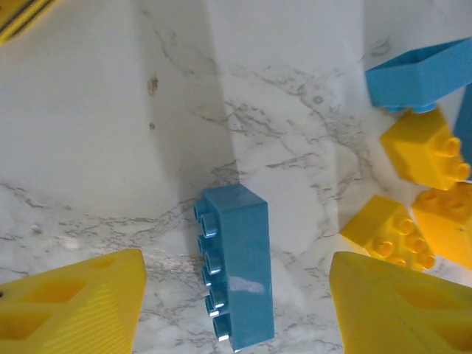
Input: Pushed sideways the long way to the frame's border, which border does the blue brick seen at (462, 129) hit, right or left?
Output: Left.
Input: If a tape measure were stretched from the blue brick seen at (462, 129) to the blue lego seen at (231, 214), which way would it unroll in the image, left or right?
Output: Left.
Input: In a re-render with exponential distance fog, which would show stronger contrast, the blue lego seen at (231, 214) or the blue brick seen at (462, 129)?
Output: The blue lego.
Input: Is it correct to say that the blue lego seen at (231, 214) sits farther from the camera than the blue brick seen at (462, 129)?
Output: No.
